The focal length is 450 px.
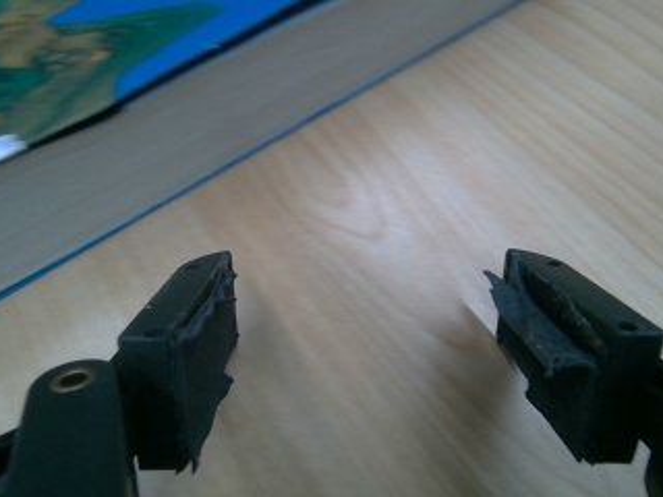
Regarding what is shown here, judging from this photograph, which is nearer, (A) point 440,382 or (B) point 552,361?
(B) point 552,361

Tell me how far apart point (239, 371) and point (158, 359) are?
43 mm

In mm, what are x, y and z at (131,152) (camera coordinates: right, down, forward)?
(-46, -22, 102)

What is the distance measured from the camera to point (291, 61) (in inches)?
4.48

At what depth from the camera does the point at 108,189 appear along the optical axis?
0.347ft

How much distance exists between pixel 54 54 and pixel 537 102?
0.136 metres

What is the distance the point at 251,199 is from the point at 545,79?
10.6 cm

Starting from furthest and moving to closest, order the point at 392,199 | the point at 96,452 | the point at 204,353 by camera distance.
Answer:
the point at 392,199
the point at 204,353
the point at 96,452

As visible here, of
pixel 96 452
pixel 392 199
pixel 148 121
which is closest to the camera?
pixel 96 452

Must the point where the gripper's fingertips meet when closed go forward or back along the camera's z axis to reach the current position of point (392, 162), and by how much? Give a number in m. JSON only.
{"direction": "forward", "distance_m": 0.019}

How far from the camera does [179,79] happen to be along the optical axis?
9.7cm

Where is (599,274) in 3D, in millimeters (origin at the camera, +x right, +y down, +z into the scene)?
(70, 7, 117)

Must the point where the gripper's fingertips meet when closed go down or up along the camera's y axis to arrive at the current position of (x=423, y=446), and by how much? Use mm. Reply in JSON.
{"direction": "down", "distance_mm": 36}

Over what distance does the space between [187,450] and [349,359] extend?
4.7cm

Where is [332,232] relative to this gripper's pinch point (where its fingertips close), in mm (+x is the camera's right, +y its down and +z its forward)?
(-8, -11, 7)

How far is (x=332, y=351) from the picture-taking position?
10.5cm

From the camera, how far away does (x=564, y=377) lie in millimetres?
69

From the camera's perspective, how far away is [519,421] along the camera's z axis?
0.324 ft

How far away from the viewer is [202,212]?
12.1 cm

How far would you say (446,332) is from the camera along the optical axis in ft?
0.354

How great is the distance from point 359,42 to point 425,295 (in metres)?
0.072

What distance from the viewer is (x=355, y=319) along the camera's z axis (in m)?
0.108

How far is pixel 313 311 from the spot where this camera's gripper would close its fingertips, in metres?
0.016

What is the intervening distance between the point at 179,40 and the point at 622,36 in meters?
0.155

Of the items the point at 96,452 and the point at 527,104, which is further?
the point at 527,104

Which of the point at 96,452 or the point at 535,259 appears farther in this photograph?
the point at 535,259

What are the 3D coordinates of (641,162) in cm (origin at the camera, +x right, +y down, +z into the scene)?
(9.3, -2.6, 13.4)
